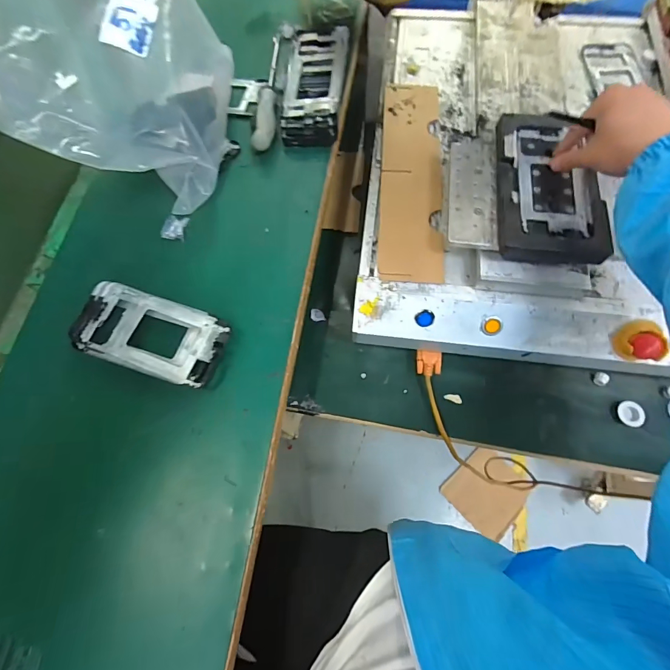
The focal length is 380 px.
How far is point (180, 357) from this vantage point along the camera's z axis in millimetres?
388

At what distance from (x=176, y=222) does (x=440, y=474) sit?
92.6 centimetres

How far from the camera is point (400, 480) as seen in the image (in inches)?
41.38

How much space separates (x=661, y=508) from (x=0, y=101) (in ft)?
1.829

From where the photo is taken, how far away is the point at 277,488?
1.042 meters

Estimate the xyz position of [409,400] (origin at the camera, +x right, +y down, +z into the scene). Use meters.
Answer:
(0.103, 0.090, 0.517)

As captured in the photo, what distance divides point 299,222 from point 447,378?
11.32 inches

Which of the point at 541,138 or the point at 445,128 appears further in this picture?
the point at 445,128

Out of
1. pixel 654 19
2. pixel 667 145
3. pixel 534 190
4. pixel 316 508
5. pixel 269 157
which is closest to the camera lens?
pixel 667 145

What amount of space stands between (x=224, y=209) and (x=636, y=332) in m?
0.510

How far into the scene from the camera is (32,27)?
1.105 feet

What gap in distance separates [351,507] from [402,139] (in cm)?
91.3

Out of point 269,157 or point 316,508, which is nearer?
point 269,157

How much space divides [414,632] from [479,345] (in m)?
0.300

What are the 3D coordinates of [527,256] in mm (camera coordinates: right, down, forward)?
(207, -85, 404)

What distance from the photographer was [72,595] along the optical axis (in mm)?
336

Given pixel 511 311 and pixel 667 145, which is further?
pixel 511 311

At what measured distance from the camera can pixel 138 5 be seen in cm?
37.4

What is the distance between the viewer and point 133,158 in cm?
39.5

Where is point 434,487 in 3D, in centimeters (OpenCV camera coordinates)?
(27.5, 41.9, 103.5)

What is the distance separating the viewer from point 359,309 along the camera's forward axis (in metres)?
0.459

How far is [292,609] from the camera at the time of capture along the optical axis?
1.616 ft

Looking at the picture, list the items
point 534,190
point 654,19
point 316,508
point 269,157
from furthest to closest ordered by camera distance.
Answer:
point 316,508 → point 654,19 → point 269,157 → point 534,190
